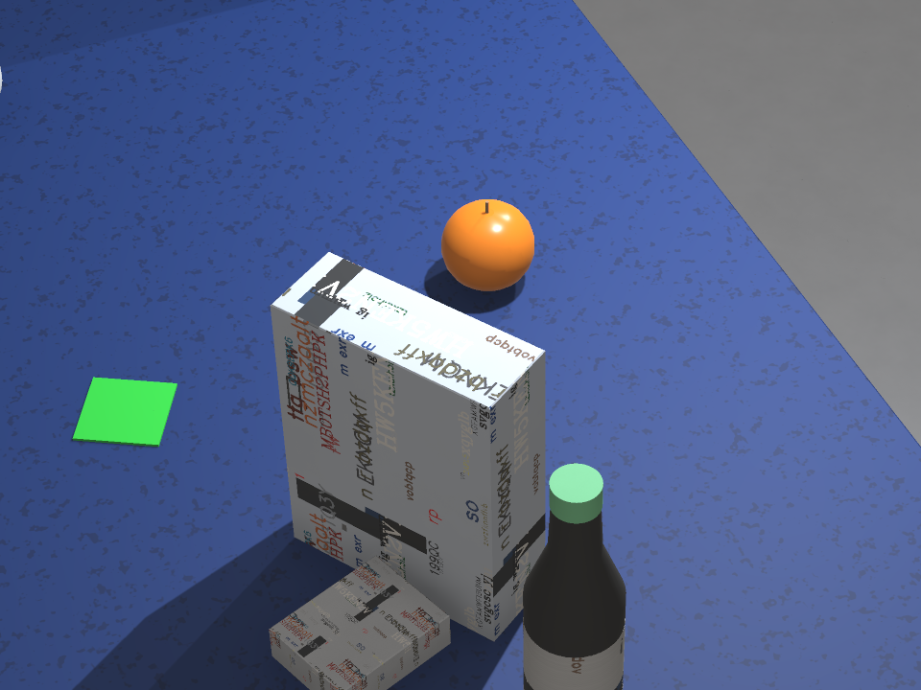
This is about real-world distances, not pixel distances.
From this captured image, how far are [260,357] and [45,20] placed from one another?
468 mm

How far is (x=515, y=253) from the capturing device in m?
1.77

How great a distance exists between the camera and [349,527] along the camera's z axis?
1.59 metres

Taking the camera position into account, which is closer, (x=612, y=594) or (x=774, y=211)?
(x=612, y=594)

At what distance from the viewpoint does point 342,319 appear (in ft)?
4.85

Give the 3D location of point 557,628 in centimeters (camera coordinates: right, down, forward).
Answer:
(5.6, 16.2, 139.4)

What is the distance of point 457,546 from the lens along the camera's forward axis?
152.6cm

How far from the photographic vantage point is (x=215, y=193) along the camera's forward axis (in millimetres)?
1899

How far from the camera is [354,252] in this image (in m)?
1.84

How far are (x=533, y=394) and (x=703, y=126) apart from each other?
5.712 feet

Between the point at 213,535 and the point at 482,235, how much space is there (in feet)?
1.00

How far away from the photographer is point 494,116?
1961 mm

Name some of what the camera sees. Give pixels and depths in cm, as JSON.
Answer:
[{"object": "box", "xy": [413, 439], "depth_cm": 148.4}]

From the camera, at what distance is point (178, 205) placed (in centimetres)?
188.9

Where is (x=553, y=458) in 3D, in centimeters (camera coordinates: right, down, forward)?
(6.4, 7.9, 168.4)

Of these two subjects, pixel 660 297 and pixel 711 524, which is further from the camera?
pixel 660 297

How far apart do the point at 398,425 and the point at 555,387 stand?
10.72 inches

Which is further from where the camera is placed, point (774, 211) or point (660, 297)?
point (774, 211)
